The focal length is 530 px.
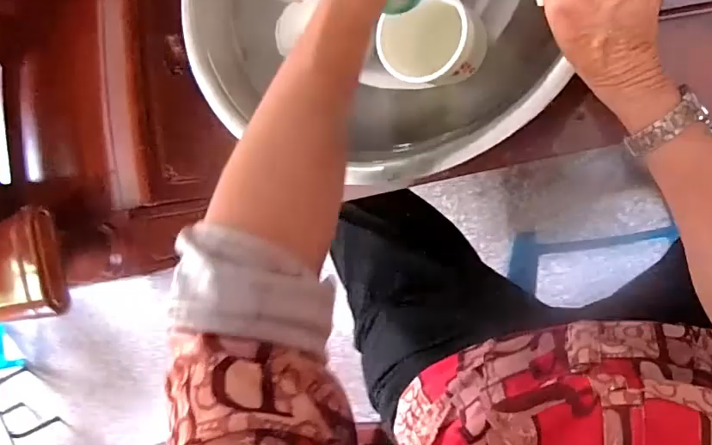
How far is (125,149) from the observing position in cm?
86.9

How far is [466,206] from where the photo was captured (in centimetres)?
96.6

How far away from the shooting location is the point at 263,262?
9.25 inches

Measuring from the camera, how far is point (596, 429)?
8.59 inches

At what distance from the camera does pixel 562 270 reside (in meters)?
0.90

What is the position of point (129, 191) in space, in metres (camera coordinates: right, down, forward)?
(-0.401, -0.047, 0.865)

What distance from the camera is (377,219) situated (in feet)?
1.80

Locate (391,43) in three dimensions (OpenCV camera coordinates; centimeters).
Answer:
(2.1, -12.4, 35.7)

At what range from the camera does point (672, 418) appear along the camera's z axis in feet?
0.69

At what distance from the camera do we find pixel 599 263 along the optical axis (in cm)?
86.5

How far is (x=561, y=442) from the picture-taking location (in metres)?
0.22
